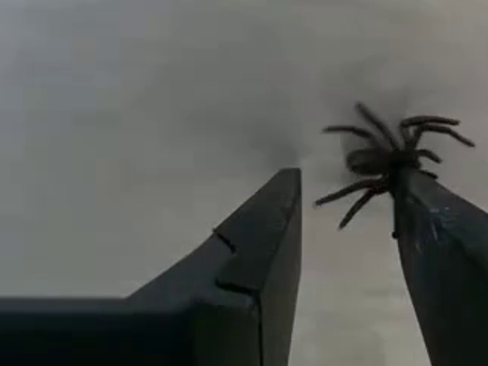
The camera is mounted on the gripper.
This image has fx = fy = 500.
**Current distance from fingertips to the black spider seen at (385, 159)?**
Roughly 1.0 cm.

